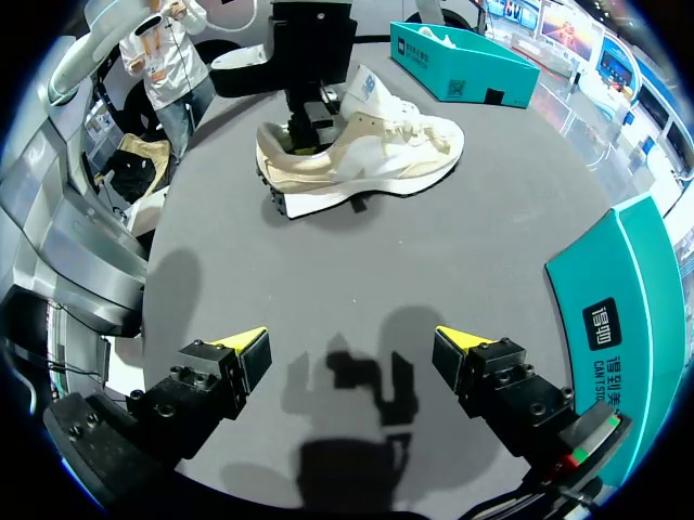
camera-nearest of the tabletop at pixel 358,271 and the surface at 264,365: the surface at 264,365
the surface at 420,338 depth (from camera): 218 mm
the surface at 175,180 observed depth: 378 mm
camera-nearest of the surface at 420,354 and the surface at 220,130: the surface at 420,354
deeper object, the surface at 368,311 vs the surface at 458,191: the surface at 458,191
